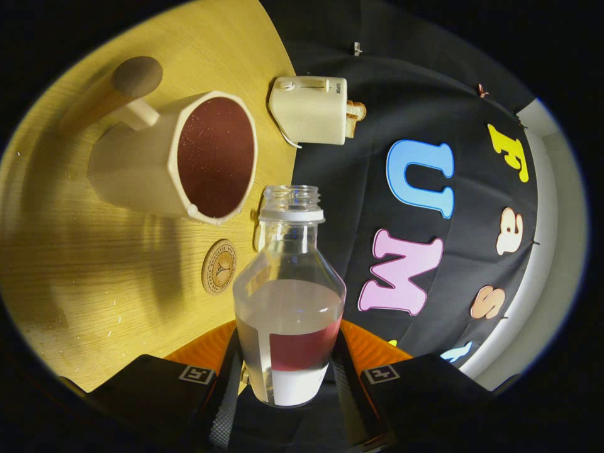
* **the bottle at (289, 296) z distance from camera:** 0.088 meters
* **the small round wooden coaster at (219, 266) camera distance:** 0.273 meters
* **range to the spot at (419, 251):** 0.668 meters
* **the little toaster at (311, 110) depth from viewpoint:** 0.334 meters
* **distance between the spot at (419, 251) and the bottle at (289, 296):** 0.732 meters
* **nearer to lens (the spot at (350, 123) / the spot at (363, 121)):** The spot at (350, 123)
* **the spot at (191, 283) depth:** 0.222 meters
* **the spot at (270, 151) vs the spot at (207, 185) nearer:** The spot at (207, 185)
